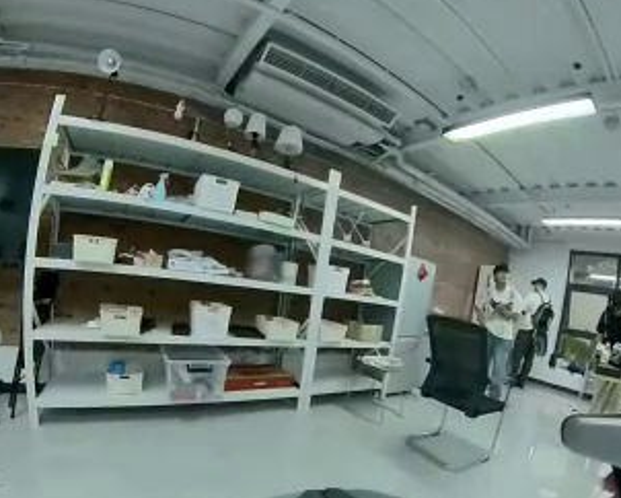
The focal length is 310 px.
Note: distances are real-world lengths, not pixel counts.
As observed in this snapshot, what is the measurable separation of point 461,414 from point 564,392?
3602mm

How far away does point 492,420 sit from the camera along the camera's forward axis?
274.8cm

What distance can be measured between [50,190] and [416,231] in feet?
13.822

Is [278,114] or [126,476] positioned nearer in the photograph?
[126,476]

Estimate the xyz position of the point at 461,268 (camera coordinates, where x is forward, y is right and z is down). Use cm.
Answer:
(512.6, 260.8, 24.9)

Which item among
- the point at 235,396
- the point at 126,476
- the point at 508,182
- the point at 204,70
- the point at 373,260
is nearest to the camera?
the point at 126,476

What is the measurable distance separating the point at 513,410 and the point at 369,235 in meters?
2.957

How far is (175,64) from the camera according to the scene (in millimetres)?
2884

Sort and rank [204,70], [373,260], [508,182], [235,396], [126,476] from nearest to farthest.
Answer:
[126,476] → [235,396] → [204,70] → [373,260] → [508,182]

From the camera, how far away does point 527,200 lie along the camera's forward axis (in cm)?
431.4

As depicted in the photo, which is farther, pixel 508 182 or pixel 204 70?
pixel 508 182

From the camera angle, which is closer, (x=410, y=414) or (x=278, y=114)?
(x=410, y=414)

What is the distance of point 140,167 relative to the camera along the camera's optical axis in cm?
256.5

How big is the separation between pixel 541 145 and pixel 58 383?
525.6 cm

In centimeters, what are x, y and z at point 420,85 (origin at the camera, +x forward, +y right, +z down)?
(289.7, 101.8, -160.5)

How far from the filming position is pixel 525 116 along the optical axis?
7.451 ft

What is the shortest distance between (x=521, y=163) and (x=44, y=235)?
5143mm

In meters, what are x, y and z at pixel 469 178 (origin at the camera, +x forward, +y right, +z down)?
(4.567, 2.382, -1.165)

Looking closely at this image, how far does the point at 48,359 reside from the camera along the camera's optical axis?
198.1 cm

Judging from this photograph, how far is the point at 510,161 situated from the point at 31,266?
16.306 feet

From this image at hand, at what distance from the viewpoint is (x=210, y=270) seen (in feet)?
7.647

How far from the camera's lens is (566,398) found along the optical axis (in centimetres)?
407.6

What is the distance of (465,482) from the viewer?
1.548 metres
